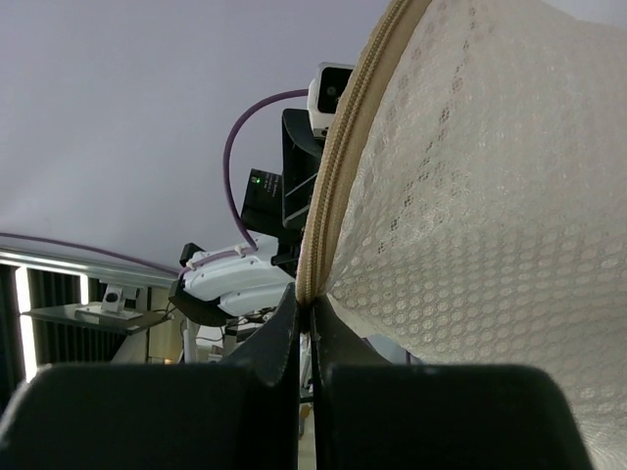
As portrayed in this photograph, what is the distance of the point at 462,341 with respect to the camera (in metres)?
0.158

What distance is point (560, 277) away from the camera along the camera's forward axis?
151 mm

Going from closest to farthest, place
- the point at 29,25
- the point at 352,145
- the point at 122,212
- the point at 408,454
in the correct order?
1. the point at 408,454
2. the point at 352,145
3. the point at 29,25
4. the point at 122,212

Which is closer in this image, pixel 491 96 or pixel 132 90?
pixel 491 96

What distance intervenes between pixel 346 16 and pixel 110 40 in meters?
0.427

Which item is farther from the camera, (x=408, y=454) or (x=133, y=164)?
(x=133, y=164)

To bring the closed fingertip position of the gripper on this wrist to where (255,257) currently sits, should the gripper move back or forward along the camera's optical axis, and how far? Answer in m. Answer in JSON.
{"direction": "forward", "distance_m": 0.339}

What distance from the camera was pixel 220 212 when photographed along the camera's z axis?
84.5cm

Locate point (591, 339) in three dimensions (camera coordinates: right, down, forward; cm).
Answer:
(10.9, 4.0, 14.8)

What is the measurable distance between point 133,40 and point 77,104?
171 mm

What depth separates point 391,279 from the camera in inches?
6.34

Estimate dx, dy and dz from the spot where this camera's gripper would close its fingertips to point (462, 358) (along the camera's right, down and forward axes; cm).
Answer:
(6.5, 3.0, 0.9)

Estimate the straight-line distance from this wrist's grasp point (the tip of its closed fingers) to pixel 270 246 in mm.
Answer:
334

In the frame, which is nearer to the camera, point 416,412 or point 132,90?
point 416,412

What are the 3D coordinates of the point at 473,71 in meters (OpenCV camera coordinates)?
(0.065, -0.066, 0.153)

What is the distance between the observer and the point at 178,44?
2.260 feet

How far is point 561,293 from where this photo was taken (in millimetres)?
150

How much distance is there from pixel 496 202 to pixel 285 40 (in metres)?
0.645

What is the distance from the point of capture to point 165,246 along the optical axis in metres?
0.886

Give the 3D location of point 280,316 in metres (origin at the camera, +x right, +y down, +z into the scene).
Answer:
(-0.009, 0.023, 0.107)

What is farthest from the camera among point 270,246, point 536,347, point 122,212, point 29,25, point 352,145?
point 122,212

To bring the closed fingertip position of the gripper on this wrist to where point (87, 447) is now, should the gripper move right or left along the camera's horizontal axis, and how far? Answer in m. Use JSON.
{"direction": "left", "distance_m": 0.016}

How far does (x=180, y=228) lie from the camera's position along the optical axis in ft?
2.839

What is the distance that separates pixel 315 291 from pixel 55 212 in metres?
0.920

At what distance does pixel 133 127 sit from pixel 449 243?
29.80 inches

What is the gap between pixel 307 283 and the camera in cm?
12.7

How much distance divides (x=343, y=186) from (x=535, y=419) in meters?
0.096
